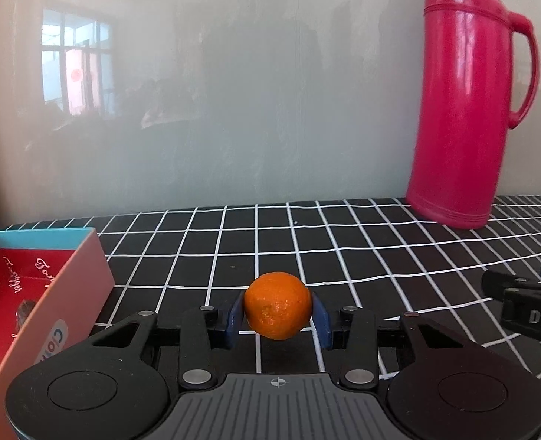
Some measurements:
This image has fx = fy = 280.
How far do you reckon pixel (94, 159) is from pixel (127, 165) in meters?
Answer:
0.060 meters
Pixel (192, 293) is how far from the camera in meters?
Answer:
0.215 meters
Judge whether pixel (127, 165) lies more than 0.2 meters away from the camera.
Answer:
yes
